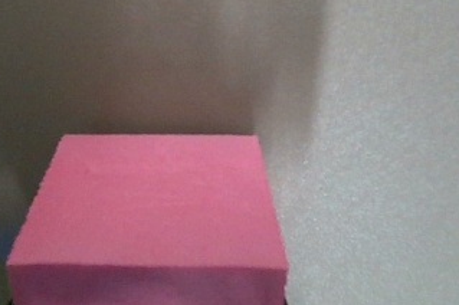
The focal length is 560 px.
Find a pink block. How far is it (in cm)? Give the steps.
Pixel: (147, 261)
Opposite edges: (12, 292), (284, 292)
Span in pixels = 284 - 12 = 272 px
Actual span ≈ 5.7 cm
Distance from the camera = focal length * actual span / span in pixels = 560 * 5.7 / 272 = 11.7 cm
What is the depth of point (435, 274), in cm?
18.4
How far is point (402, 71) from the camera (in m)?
0.162
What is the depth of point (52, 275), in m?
0.114
